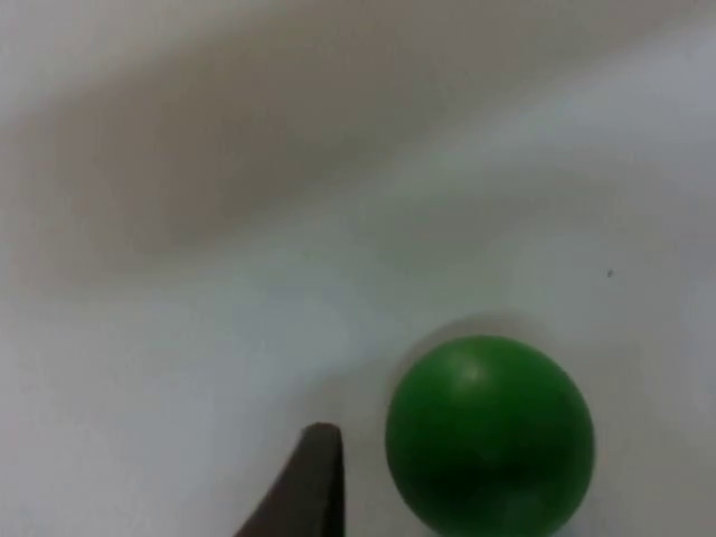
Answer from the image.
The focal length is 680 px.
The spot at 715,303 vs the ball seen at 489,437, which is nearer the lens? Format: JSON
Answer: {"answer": "ball seen at 489,437"}
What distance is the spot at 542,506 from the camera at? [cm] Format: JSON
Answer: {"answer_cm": 13.1}
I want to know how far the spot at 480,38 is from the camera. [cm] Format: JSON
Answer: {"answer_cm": 18.5}
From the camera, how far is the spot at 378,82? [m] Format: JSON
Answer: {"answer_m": 0.180}
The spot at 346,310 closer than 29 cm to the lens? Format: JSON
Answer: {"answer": true}
